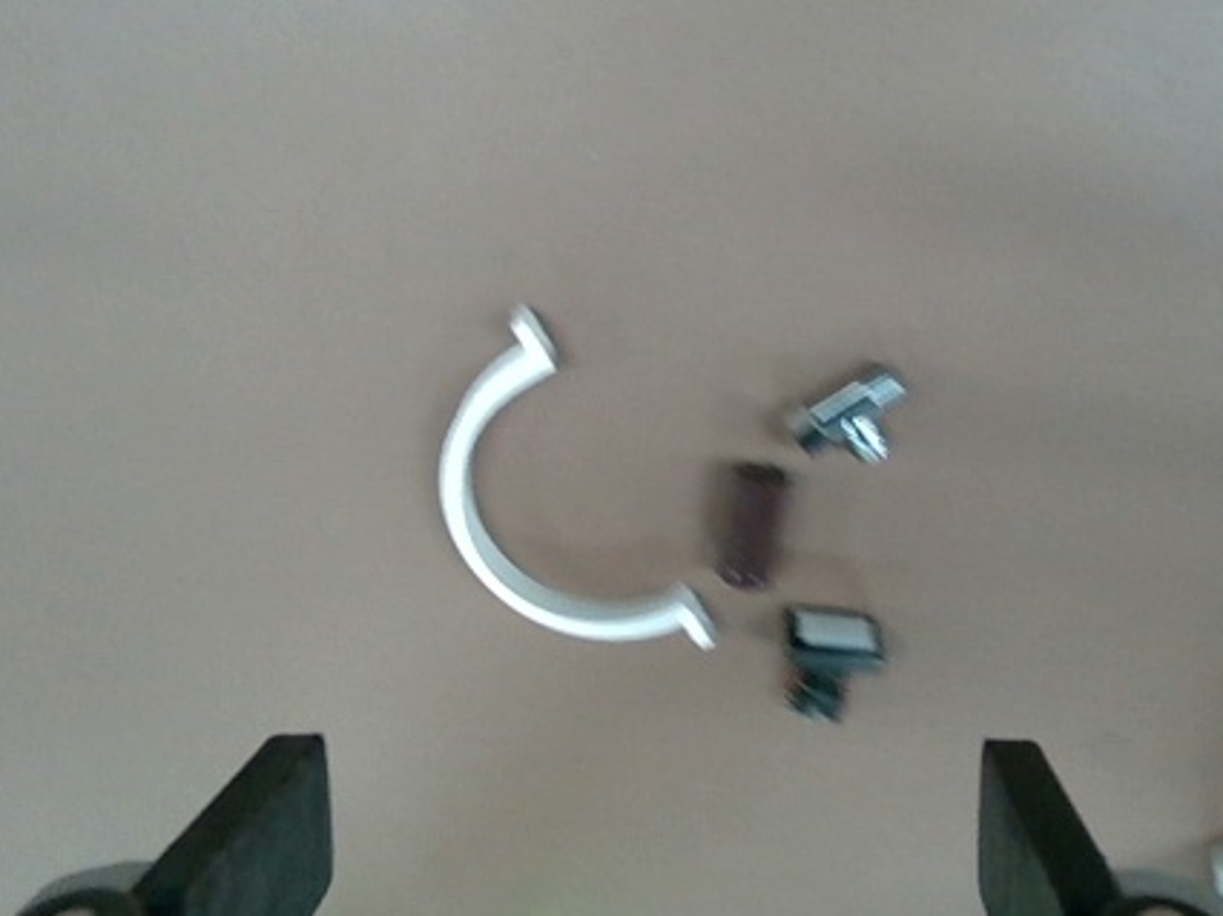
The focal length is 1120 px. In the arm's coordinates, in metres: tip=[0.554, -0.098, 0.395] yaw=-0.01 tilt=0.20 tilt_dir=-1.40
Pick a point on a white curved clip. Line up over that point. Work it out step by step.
White curved clip: at (647, 615)
Spot straight below the gripper: (670, 279)
Gap right in the picture ~ -0.019 m
Gap up in the picture ~ -0.178 m
Picture right, in the arm's axes = (cos(yaw), sin(yaw)) = (cos(-0.01), sin(-0.01)) = (1.000, -0.010)
Picture up, in the arm's axes = (-sin(yaw), cos(yaw)) = (0.010, 1.000)
Move = gap right * picture right + gap up * picture up = -0.019 * (1.000, -0.010) + (-0.178) * (0.010, 1.000) = (-0.021, -0.178) m
Goal = tip + move = (0.554, -0.098) + (-0.021, -0.178) = (0.533, -0.276) m
Distance to move = sqrt((-0.021)**2 + (-0.178)**2) = 0.179 m
Lined up before the move (within 0.02 m)? 0.179 >= 0.02, so no
